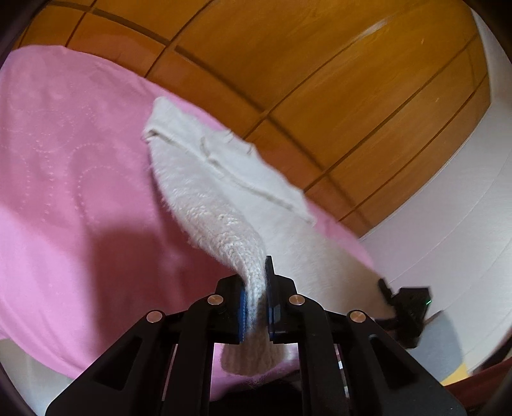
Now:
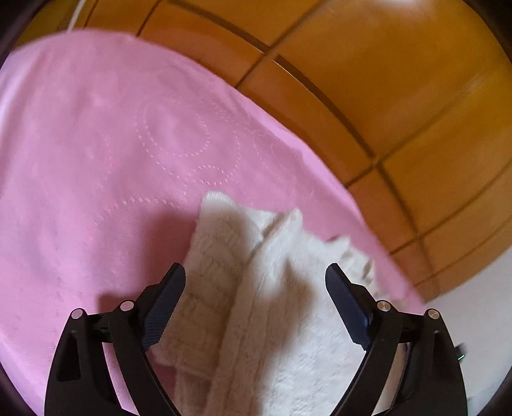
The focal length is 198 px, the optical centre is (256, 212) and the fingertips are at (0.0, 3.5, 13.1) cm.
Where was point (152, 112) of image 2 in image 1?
[91, 100]
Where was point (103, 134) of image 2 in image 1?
[65, 114]
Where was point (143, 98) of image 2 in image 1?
[84, 92]
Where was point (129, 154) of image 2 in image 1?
[83, 123]
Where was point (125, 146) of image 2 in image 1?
[79, 119]
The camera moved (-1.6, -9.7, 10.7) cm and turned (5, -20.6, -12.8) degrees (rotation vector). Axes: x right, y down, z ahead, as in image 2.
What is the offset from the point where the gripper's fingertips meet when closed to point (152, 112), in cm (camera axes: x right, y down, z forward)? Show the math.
Match in image 1: (91, 100)
Lens distortion: too large to triangulate
Depth ≈ 20.0 cm
Right of the camera ≈ -13.0 cm
Down from the camera ≈ -12.5 cm
Offset = (right, down, depth) - fingertips = (-13.0, -12.5, 20.0) - (0.0, 3.5, 13.1) = (-13.0, -16.0, 6.9) cm
Would closing now pinch that exact spot? no
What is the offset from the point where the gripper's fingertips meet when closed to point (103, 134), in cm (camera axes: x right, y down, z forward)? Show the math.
Match in image 1: (65, 114)
Lens distortion: too large to triangulate
Depth ≈ 13.8 cm
Right of the camera ≈ -14.9 cm
Down from the camera ≈ -7.6 cm
Offset = (right, down, depth) - fingertips = (-14.9, -7.6, 13.8) - (0.0, 3.5, 13.1) = (-14.9, -11.1, 0.7) cm
Would closing now pinch that exact spot? no
